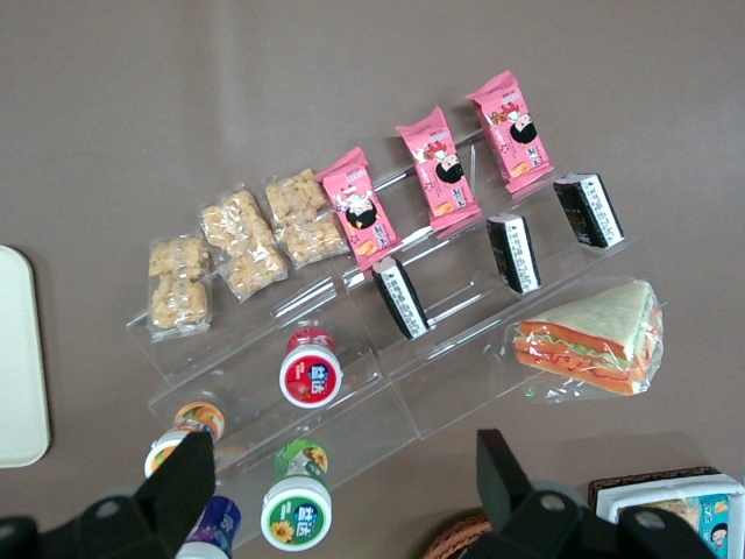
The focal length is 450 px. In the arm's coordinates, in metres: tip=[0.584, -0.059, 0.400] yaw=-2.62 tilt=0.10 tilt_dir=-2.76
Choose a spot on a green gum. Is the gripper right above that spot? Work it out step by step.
Green gum: pixel (297, 510)
Spot straight below the gripper: (337, 278)
Offset right in the picture ≈ -0.038 m
Offset up in the picture ≈ -0.151 m
Picture right, in the arm's axes = (cos(yaw), sin(yaw)) = (cos(-2.62), sin(-2.62)) = (-0.867, -0.498)
Picture up, in the arm's axes = (-sin(yaw), cos(yaw)) = (0.498, -0.867)
Move = offset right × picture right + offset up × picture up = -0.038 × (-0.867, -0.498) + (-0.151) × (0.498, -0.867) = (-0.042, 0.150) m
Target = tip + move = (0.584, -0.059) + (-0.042, 0.150) = (0.542, 0.091) m
Distance to move = √((-0.042)² + 0.150²) = 0.156 m
Lined up (within 0.02 m)? 0.156 ≥ 0.02, so no
